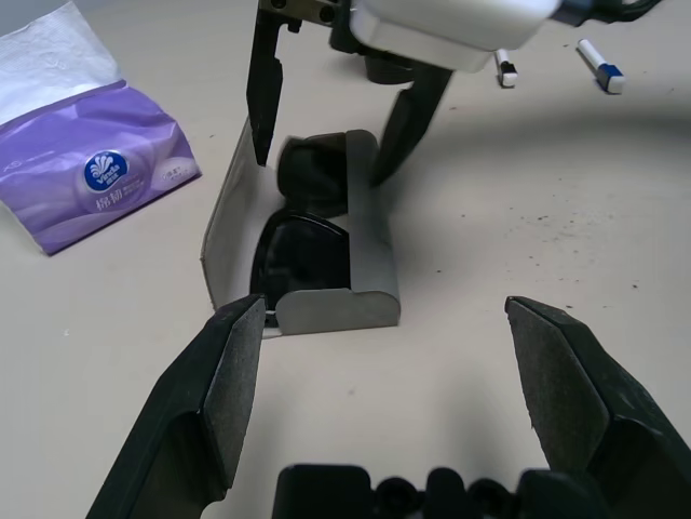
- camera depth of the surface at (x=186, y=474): 7.4 cm.
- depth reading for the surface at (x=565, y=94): 34.6 cm.
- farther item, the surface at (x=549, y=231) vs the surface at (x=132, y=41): The surface at (x=132, y=41).
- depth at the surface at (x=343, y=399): 17.8 cm.
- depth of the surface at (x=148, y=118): 28.8 cm.
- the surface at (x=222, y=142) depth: 36.8 cm.
